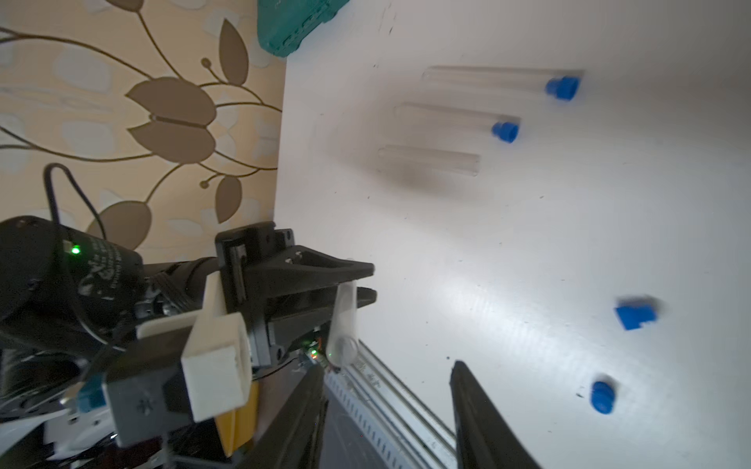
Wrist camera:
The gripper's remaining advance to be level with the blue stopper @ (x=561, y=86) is 0.178 meters.
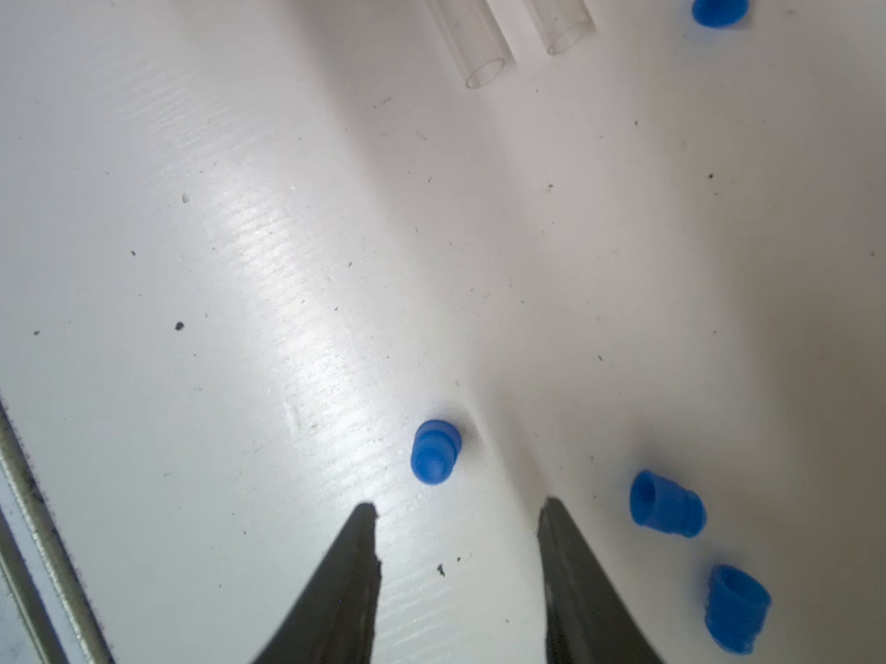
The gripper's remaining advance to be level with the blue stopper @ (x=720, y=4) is 0.103 meters.
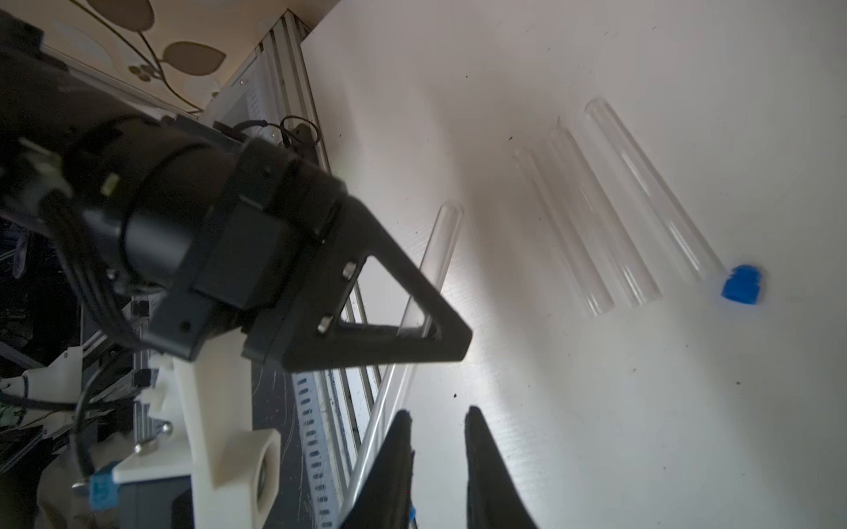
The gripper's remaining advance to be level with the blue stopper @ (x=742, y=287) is 0.095 meters.
